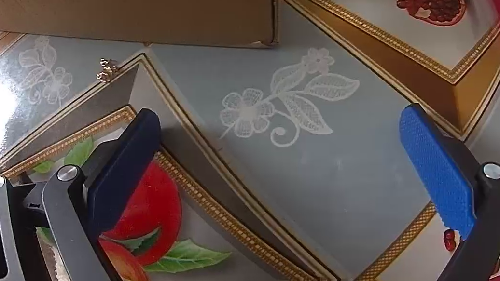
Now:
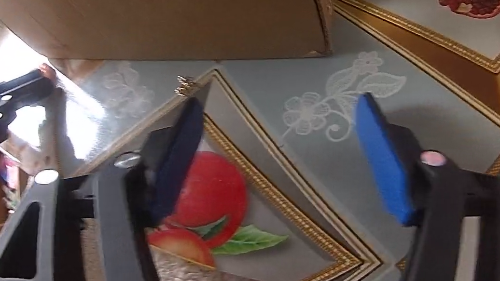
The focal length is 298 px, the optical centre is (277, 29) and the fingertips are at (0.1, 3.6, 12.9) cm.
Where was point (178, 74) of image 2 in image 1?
[100, 57]
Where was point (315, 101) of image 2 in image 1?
[257, 99]
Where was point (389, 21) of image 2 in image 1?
[342, 18]
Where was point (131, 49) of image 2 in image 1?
[52, 23]
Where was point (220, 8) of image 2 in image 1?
out of view
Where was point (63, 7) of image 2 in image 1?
out of view
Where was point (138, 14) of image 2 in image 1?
out of view
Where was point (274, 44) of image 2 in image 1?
[214, 29]
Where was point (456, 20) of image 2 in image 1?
[414, 25]
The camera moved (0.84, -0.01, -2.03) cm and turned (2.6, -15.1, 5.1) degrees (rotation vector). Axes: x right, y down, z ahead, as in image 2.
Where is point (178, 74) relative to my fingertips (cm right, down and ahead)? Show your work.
Same point in image 1: (100, 57)
Lens distortion: too large to triangulate
Depth: about 17.4 cm
Right of the camera: about -6.1 cm
Down from the camera: about 2.8 cm
Offset = (right, down, depth) - fingertips = (-6.1, 2.8, 17.4) - (0.1, 3.6, 12.9) = (-6.2, -0.8, 4.5) cm
Is that point where the fingertips would close? no
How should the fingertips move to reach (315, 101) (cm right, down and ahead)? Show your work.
Same point in image 1: (257, 99)
Lens distortion: small
Corrected for the turn = (257, 99) rotated by (-2.6, 15.1, -5.1) degrees = (344, 113)
Disparity in x = 344 - 315 = 29 px
Pixels from centre = 344 - 277 = 67 px
Depth = (focal length * move right - pixels from centre * move ahead) / disparity = (298 * 0.84 - 67 * (-2.03)) / 29 = (250.32 - (-136.01)) / 29 = 386.33 / 29 = 13.3 cm
Right of the camera = (x - centre x) * depth / focal length = (315 - 277) * 13.3 / 298 = 1.7 cm
Down from the camera = (y - centre y) * depth / focal length = (101 - 29) * 13.3 / 298 = 3.2 cm
Offset = (right, down, depth) - fingertips = (1.7, 3.2, 13.3) - (0.1, 3.6, 12.9) = (1.6, -0.4, 0.4) cm
Is that point where the fingertips would close? yes
